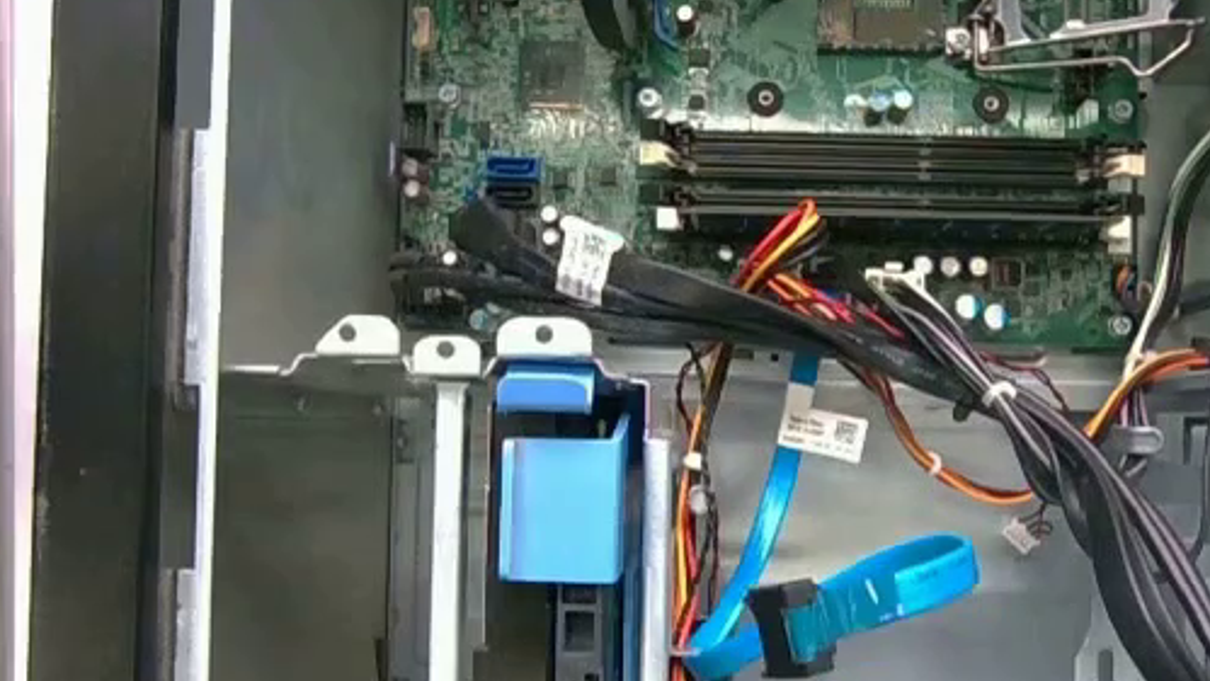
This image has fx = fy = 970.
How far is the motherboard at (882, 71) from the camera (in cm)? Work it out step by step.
Real span: about 24.4 cm
Edge pixels: (408, 53), (1140, 81)
Span in the image = sqrt((1140 - 408)^2 + (81 - 53)^2) = 733 px
Depth = focal length * real span / span in the image = 970 * 24.4 / 733 = 32.3 cm
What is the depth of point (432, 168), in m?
0.318
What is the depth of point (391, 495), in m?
0.328
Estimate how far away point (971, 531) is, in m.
0.331
